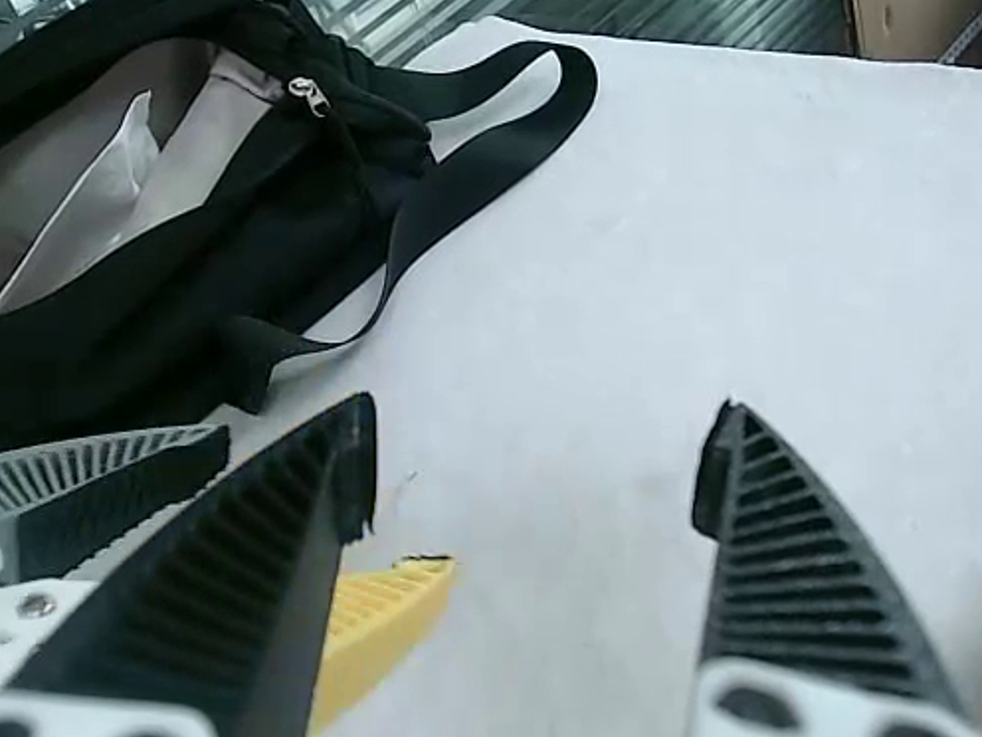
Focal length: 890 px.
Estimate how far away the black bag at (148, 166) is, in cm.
48.3
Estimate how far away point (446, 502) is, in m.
0.399
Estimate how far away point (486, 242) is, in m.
0.525
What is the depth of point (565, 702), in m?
0.313
